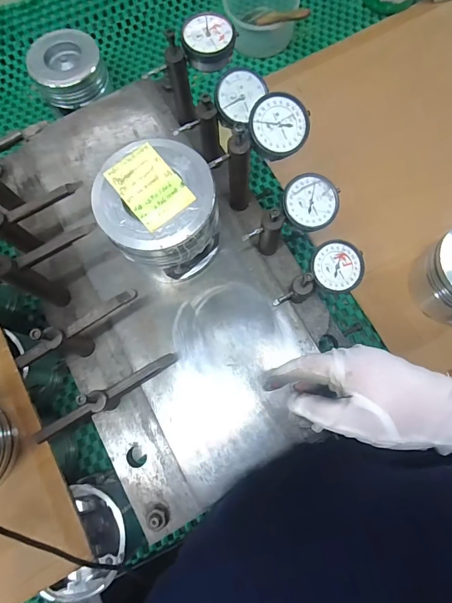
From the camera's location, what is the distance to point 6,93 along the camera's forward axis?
0.71 m

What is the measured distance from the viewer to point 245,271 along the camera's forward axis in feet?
1.38

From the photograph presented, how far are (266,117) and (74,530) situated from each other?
0.47 meters

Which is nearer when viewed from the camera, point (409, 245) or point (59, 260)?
point (59, 260)

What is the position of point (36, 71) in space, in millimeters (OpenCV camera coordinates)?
(-300, -365, 593)

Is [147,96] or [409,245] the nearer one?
[147,96]

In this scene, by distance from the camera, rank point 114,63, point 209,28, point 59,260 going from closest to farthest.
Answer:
point 209,28 < point 59,260 < point 114,63

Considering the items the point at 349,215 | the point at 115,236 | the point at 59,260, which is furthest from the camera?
the point at 349,215

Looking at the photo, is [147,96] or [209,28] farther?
[147,96]

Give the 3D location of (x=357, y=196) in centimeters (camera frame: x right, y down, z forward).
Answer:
(22.4, -17.9, 63.6)

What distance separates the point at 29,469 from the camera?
42.2 cm

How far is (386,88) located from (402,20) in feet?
0.50

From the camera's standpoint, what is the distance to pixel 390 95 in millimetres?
663

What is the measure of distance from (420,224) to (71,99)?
0.61 m

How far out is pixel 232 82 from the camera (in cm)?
37.8

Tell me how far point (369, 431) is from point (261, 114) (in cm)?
28.1

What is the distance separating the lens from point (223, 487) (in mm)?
373

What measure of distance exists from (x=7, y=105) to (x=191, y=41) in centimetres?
50.4

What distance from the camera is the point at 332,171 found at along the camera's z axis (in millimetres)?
669

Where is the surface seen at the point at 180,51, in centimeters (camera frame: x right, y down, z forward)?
(-4.6, -25.5, 38.1)

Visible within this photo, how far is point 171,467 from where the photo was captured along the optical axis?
1.263ft

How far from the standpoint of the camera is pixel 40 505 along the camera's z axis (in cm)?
41.2

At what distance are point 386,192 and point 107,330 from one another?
1.634ft
